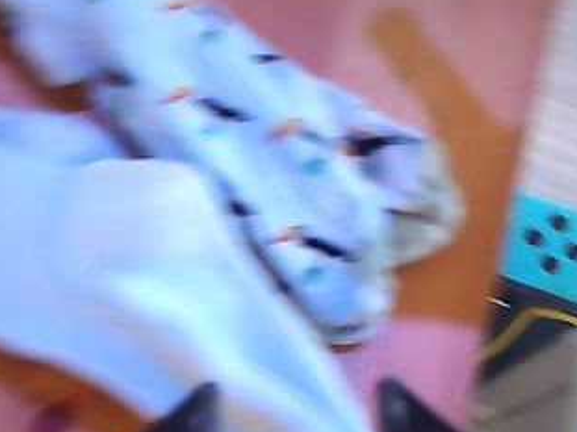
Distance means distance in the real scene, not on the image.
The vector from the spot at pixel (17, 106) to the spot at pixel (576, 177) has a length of 101.0 cm.
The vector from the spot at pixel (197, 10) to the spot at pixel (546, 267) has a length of 92.5 cm.
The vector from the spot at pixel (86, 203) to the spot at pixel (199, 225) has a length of 4.0 cm.
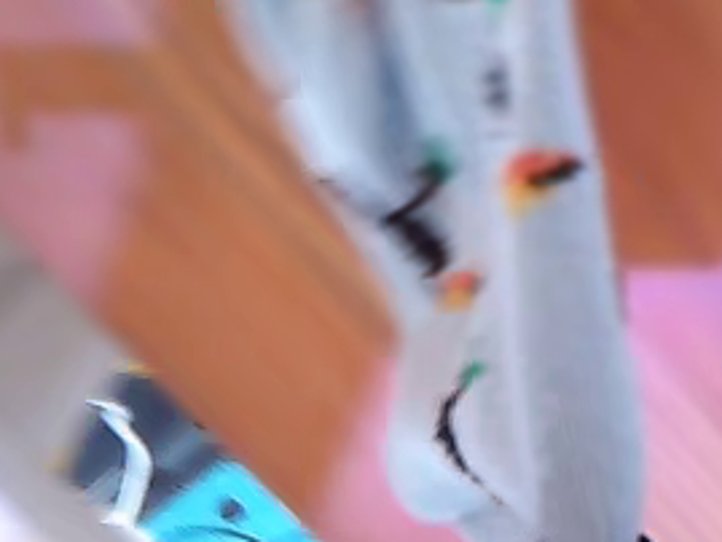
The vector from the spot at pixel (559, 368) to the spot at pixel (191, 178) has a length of 12.4 cm.
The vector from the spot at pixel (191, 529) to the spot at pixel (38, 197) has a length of 7.8 cm.
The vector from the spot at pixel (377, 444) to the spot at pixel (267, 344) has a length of 3.1 cm.
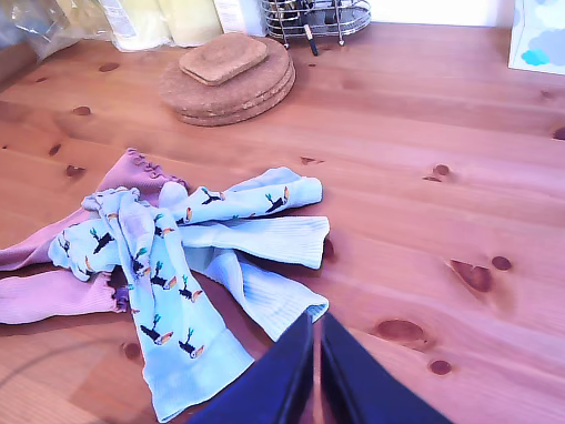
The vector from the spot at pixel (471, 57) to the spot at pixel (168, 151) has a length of 40.1 cm.
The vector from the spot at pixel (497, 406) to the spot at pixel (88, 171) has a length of 51.9 cm.
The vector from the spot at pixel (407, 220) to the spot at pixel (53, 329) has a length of 33.1 cm.
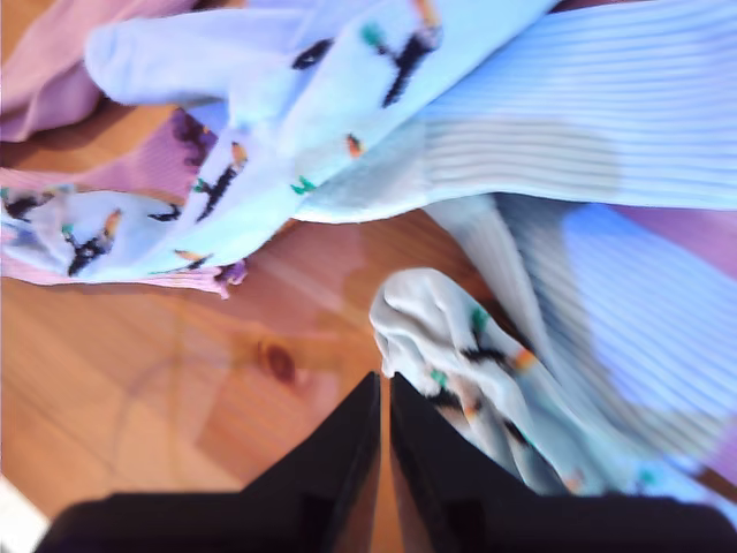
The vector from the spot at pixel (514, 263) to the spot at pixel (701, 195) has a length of 5.3 cm.
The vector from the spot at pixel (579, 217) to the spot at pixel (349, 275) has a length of 8.7 cm.
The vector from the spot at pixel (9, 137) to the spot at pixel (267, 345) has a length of 17.4 cm.
